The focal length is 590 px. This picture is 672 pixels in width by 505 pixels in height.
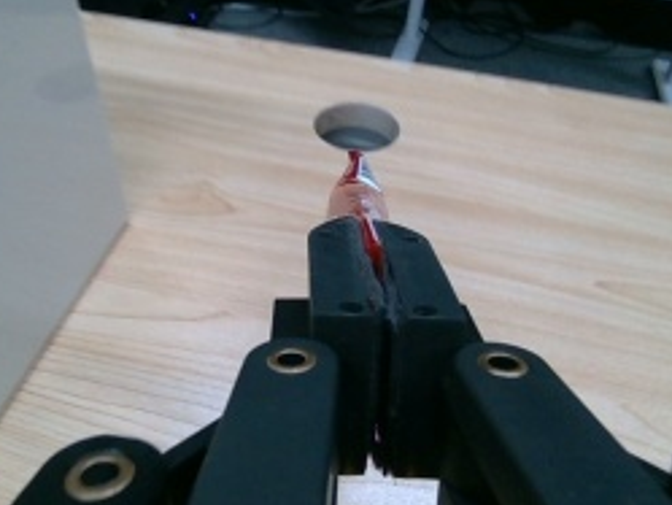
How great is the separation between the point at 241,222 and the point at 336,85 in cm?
13.8

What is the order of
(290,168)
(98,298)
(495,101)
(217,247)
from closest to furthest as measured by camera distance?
(98,298) < (217,247) < (290,168) < (495,101)

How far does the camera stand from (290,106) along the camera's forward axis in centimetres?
35.4

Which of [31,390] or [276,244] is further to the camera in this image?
[276,244]

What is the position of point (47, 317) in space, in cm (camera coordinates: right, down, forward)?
(-11.2, 2.5, 22.2)

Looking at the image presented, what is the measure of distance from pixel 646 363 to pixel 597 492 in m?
0.213

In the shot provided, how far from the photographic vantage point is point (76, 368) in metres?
0.221

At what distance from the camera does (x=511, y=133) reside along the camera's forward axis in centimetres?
34.8

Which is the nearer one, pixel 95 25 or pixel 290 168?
pixel 290 168

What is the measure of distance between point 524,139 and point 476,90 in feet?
0.182

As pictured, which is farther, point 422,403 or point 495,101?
point 495,101

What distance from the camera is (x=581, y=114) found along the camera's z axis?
1.203 ft

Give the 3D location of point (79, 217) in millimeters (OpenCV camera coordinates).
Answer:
(-103, -14, 232)

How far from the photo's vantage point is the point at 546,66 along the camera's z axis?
5.561ft

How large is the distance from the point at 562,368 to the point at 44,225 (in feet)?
0.675

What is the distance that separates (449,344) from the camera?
0.261 ft

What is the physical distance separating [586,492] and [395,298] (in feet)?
0.125

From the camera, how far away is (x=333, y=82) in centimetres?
37.5

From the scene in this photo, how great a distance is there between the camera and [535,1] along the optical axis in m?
1.917

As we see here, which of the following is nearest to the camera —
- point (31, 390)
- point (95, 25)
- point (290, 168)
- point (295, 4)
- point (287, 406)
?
point (287, 406)

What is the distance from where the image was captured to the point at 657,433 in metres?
0.219

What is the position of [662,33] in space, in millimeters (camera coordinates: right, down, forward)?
(992, -666, 1807)

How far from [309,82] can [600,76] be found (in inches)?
60.94
